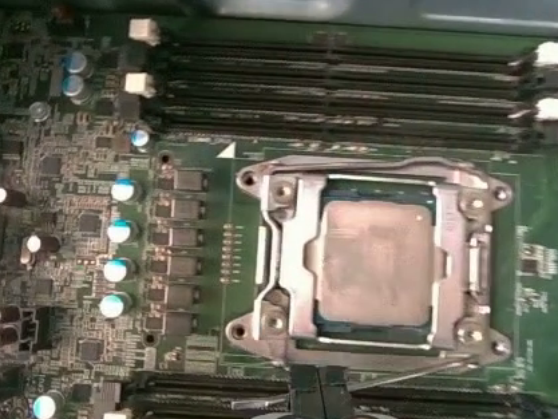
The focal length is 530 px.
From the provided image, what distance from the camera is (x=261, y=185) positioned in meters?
0.195

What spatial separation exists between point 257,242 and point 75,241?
0.067 metres

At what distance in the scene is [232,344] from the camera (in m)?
0.194

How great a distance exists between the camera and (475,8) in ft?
0.615

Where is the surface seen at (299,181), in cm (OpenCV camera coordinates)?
(0.7, -1.0, 19.1)

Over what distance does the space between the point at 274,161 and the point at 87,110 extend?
7.4cm

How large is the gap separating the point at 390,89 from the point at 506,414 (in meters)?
0.124

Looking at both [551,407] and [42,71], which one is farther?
[42,71]

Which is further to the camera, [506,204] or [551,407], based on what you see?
[506,204]

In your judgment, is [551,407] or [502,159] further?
[502,159]

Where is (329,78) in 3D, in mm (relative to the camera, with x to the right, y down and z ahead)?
(19, -49, 198)

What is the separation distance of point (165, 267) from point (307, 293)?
52 mm

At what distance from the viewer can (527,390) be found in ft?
0.631

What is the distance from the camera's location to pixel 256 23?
20.3 cm

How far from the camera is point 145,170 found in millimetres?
199

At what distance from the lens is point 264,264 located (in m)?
0.191

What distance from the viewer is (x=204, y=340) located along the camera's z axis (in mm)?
194

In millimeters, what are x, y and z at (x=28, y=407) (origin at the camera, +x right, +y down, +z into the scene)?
(-89, 71, 192)

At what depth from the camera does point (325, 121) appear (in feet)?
0.652

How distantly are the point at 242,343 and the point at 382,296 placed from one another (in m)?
0.052

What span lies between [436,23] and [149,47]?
10.8 centimetres
